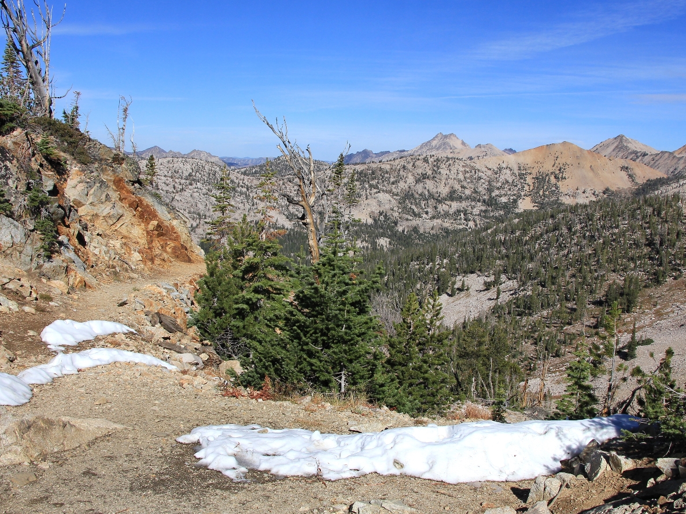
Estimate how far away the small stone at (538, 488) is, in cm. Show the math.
Endpoints: (538, 475), (538, 501)
Real size: about 32.2 cm
Size in the image = 501 - 475 = 26 px
Focal length: about 470 px
Depth = focal length * real size / size in the image = 470 * 32.2 / 26 = 582.1 cm
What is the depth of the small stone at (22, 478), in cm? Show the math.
Endpoints: (11, 481), (34, 473)
Real size: about 31.9 cm
Size in the image = sqrt((34 - 11)^2 + (481 - 473)^2) = 24 px
Depth = focal length * real size / size in the image = 470 * 31.9 / 24 = 624.7 cm
